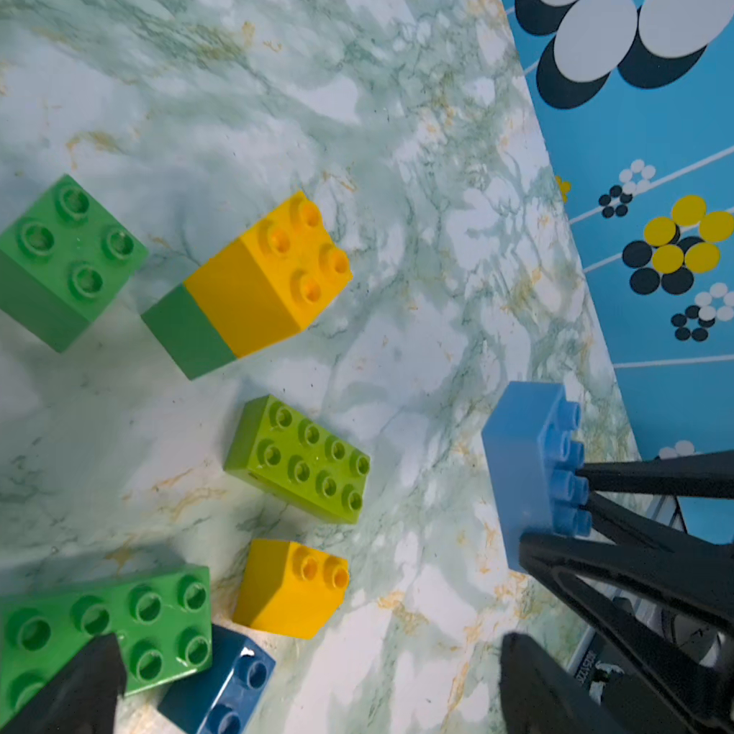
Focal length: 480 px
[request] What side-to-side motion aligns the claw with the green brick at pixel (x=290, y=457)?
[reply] Left by 0.4 centimeters.
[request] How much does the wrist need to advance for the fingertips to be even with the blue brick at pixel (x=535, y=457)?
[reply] 6.6 centimeters.
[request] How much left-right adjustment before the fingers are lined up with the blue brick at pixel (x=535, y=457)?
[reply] Right by 7.5 centimeters.
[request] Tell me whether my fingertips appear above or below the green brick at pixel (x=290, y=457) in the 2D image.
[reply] Below.
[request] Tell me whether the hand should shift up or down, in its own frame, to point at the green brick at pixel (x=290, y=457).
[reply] Down.
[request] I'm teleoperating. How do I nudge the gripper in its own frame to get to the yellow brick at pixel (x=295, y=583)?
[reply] Left by 0.2 centimeters / down by 5.7 centimeters / forward by 7.0 centimeters.
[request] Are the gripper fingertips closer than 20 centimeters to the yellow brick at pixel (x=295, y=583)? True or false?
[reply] True.
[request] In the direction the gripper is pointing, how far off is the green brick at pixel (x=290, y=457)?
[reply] 10.8 centimeters.
